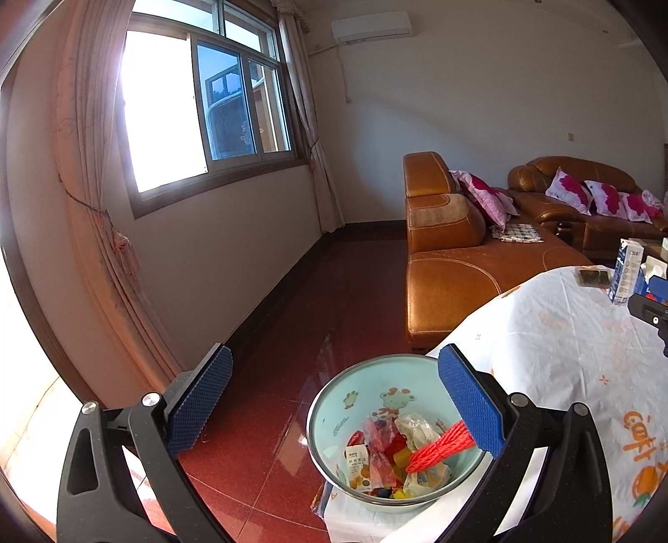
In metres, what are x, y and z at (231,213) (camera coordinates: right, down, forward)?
(-0.580, -0.344, 1.349)

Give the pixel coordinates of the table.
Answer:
(555,334)

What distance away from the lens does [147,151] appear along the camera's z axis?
824mm

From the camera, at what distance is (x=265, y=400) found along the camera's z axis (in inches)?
40.44

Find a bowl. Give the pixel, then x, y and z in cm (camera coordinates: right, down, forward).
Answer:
(334, 401), at (0.0, 17.9, 33.4)

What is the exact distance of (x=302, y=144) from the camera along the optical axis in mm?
2235

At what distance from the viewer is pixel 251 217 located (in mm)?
1529

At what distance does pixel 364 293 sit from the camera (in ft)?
5.77

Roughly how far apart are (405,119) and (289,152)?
48.25 inches

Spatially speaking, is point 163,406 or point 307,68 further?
point 307,68

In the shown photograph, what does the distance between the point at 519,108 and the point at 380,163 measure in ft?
5.78

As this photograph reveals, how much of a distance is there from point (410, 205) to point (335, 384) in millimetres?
1135

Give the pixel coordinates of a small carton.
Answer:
(359,466)

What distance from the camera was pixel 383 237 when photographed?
2.70m

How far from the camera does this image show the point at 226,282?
4.261 ft

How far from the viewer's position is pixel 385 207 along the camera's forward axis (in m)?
2.67

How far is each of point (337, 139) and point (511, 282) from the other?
89.15 inches

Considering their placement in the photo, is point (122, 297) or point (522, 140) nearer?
point (122, 297)

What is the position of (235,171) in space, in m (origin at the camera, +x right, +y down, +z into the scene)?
(-0.588, -0.611, 1.362)

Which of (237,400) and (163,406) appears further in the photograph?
(237,400)
